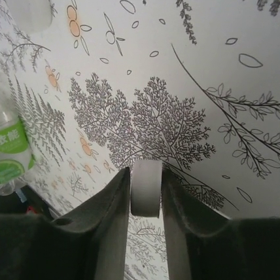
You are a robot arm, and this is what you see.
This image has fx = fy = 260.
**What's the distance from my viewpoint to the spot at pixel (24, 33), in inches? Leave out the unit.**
7.8

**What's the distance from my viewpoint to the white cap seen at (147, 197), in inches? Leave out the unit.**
5.2

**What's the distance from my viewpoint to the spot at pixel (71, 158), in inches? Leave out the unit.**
9.8

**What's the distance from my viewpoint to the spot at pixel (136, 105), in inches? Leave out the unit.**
5.5

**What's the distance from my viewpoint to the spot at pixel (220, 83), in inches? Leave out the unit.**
3.8

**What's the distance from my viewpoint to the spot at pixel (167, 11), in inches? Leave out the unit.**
3.9

